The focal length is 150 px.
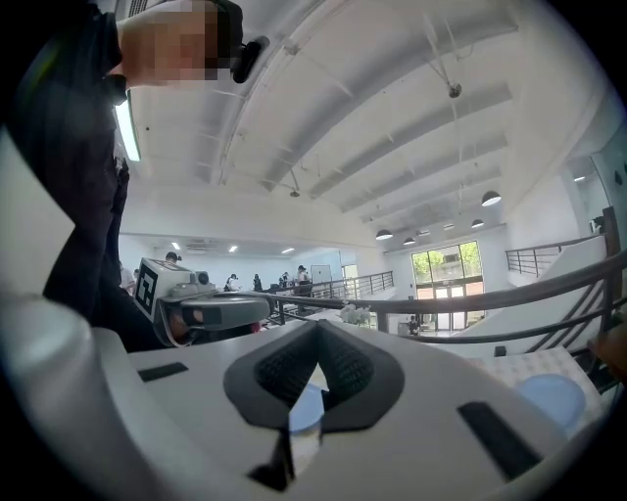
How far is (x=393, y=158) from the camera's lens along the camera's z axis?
3.086m

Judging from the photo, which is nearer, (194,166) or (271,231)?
(194,166)

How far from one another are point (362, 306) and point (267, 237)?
3140 millimetres

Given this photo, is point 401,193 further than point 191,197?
Yes

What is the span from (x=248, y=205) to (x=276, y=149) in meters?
1.537

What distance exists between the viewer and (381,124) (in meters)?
2.210

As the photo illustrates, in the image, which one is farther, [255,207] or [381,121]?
[255,207]

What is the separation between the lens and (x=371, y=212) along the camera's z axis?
235.65 inches

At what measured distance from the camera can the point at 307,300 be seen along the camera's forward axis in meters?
1.456

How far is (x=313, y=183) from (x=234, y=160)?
2.262 metres

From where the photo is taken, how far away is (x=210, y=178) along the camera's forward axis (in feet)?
8.950

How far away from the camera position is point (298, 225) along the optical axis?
14.012 feet

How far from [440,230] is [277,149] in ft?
21.290

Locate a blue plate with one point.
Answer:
(553, 395)

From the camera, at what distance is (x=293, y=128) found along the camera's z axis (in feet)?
7.162

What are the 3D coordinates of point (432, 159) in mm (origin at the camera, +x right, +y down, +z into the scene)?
(3070, -2401, 2973)

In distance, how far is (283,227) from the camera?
3.945 metres

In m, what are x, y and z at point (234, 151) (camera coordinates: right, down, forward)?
(-1.486, -1.772, 2.181)
